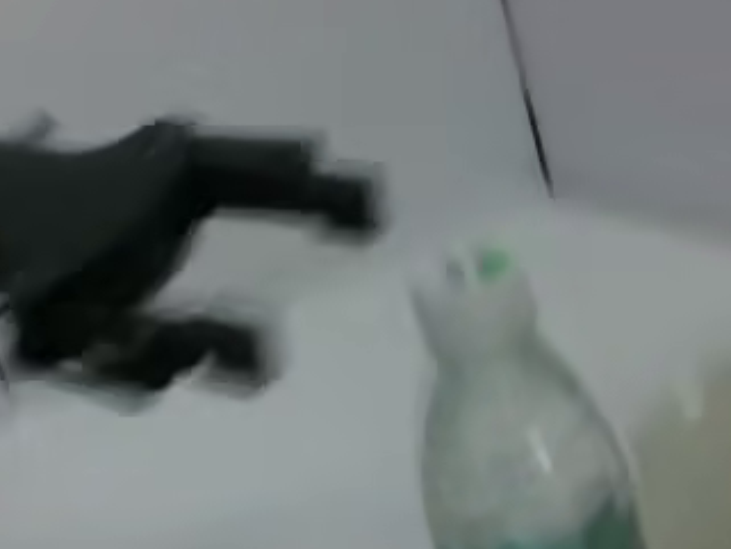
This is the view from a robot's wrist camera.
Now find how far the spot at pixel (x=508, y=379) is from the spot at pixel (x=695, y=28).
a: 82.6 cm b: 45.2 cm
b
I want to know how far the spot at pixel (x=641, y=324) is from the camera.
a: 66.5 cm b: 46.4 cm
a
Taking depth into account, what's the distance between the spot at pixel (x=588, y=342) and the spot at pixel (x=502, y=37)?
a: 34.8 cm b: 72.9 cm
a
